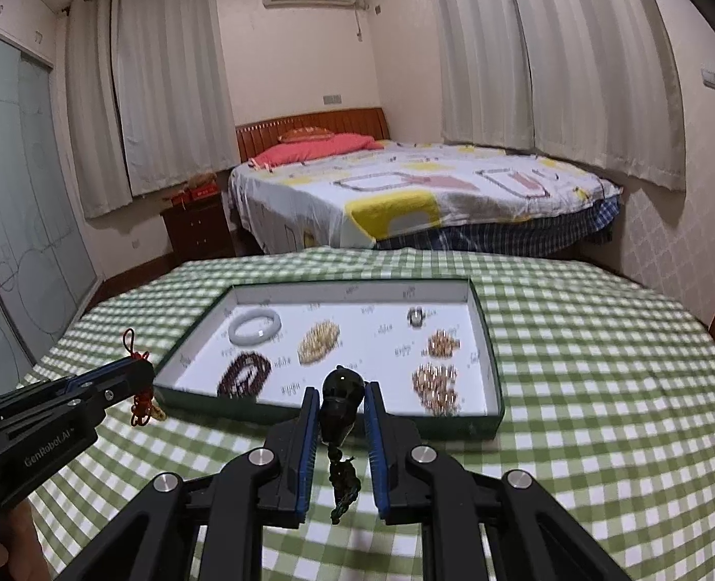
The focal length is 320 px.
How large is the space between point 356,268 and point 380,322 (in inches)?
5.38

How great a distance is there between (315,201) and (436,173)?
429mm

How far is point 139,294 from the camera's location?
0.550 metres

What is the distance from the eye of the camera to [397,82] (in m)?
2.340

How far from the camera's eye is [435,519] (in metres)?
0.053

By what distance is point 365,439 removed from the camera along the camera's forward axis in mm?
229

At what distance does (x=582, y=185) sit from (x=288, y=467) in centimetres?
143.7

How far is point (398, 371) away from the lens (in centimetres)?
29.2

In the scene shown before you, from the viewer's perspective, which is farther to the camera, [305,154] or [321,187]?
[305,154]

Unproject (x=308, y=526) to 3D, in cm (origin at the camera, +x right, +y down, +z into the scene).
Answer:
(-3.1, 15.6, 16.6)

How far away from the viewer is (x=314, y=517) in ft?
0.564

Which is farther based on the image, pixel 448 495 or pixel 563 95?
pixel 563 95

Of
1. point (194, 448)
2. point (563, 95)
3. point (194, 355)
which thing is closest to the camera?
point (194, 448)

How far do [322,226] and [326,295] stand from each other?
340mm

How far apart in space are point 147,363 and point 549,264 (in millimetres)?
604

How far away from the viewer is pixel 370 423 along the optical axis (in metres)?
0.095

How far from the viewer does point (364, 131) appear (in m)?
2.649

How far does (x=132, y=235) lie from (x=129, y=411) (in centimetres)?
247.1

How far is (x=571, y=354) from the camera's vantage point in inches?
10.96

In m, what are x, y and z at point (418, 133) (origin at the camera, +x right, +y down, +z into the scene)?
(0.526, -1.329, 2.392)

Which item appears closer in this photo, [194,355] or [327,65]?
[194,355]

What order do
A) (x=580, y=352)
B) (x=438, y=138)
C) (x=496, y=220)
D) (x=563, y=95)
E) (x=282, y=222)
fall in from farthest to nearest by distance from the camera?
(x=438, y=138)
(x=563, y=95)
(x=282, y=222)
(x=496, y=220)
(x=580, y=352)

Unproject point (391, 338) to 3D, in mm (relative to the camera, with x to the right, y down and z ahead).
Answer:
(37, 52, 337)
